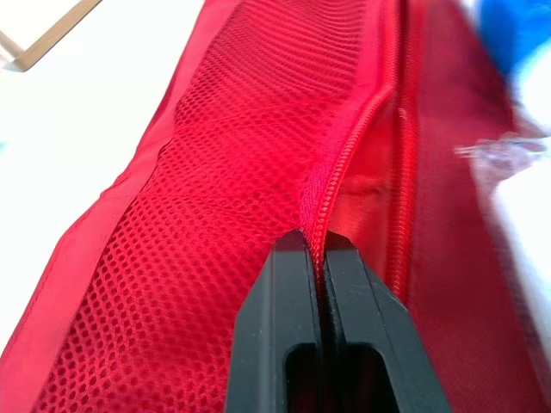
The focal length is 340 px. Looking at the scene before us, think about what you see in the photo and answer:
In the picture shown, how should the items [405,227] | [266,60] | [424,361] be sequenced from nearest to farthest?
[424,361] → [405,227] → [266,60]

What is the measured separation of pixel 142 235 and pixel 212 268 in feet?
0.103

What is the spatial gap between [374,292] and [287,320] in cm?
1.9

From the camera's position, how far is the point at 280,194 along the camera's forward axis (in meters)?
0.115

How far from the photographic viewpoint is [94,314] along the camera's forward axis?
10.8 cm

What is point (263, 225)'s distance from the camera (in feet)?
0.364

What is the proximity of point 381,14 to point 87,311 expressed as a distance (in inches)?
6.73

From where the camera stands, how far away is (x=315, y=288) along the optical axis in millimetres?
68

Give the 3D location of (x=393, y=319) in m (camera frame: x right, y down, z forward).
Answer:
(0.021, 0.020, 0.062)

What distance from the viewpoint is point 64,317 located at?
0.113m

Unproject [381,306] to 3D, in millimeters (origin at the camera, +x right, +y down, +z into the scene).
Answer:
(20, 18, 64)

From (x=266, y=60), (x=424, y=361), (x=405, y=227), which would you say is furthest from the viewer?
(x=266, y=60)

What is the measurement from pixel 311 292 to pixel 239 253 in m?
0.046

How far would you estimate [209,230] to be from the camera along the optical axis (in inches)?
4.51

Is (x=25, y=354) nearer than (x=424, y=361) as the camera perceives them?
No

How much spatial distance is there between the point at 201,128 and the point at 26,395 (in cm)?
11.0

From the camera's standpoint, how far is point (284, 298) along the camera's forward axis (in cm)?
6.4

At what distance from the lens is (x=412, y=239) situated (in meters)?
0.110

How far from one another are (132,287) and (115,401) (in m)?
0.032

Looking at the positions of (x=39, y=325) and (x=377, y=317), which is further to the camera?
(x=39, y=325)

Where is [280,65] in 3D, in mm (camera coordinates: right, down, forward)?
(2, -62, 147)

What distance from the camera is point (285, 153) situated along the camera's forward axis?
0.124 meters

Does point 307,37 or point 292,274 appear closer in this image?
point 292,274
